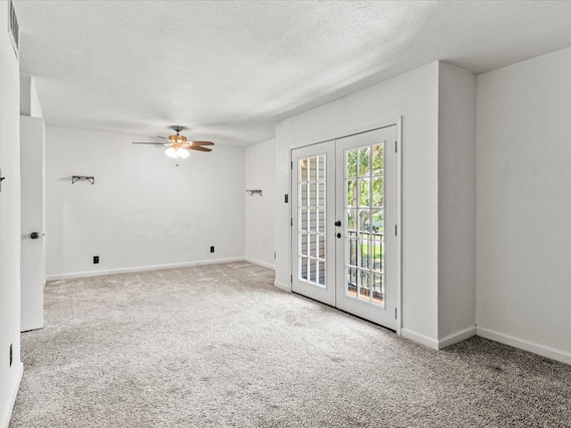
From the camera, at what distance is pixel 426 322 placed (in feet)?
10.2

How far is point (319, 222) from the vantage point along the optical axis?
443 cm

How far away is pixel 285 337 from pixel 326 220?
155 centimetres

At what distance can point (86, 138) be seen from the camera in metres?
5.99

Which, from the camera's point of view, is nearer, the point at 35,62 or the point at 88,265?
the point at 35,62

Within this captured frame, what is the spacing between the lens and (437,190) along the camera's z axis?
3.02 meters

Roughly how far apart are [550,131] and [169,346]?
3.67 meters

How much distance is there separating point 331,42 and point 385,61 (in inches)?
23.8

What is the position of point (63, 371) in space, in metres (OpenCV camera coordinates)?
(-1.66, 1.18, 2.67)

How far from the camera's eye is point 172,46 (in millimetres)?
2783

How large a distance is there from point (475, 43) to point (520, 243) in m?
1.70

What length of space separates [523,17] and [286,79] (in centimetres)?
196

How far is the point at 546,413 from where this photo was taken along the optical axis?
2078 millimetres

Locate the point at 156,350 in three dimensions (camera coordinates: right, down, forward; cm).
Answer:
(-111, 117, 304)

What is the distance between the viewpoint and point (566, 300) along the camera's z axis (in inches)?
108

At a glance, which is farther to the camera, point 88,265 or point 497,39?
point 88,265

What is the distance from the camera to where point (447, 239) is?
309cm

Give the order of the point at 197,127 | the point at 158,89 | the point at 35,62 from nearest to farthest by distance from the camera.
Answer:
the point at 35,62 → the point at 158,89 → the point at 197,127

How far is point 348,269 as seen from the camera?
3991 mm

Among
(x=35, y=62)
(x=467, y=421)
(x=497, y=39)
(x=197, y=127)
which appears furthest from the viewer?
(x=197, y=127)

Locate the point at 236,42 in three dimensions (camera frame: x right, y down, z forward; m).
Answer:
(-0.37, -1.31, 2.70)

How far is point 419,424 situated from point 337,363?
0.85 metres

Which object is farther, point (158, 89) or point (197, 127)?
point (197, 127)
